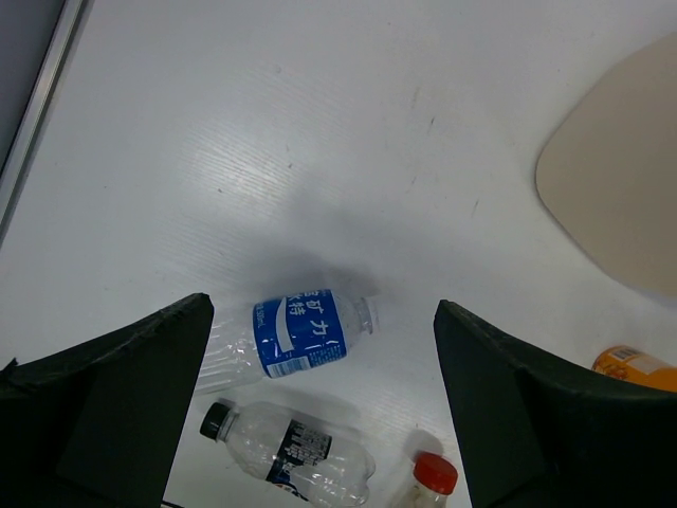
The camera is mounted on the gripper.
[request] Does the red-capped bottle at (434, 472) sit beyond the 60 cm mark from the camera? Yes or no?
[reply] No.
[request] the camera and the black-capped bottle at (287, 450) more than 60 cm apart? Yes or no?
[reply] No.
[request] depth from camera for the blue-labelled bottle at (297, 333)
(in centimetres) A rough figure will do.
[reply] 32
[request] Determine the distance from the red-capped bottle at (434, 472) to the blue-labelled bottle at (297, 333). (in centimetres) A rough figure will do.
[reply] 20
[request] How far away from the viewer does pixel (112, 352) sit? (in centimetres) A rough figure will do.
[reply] 9
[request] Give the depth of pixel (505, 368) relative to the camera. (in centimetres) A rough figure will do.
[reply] 9
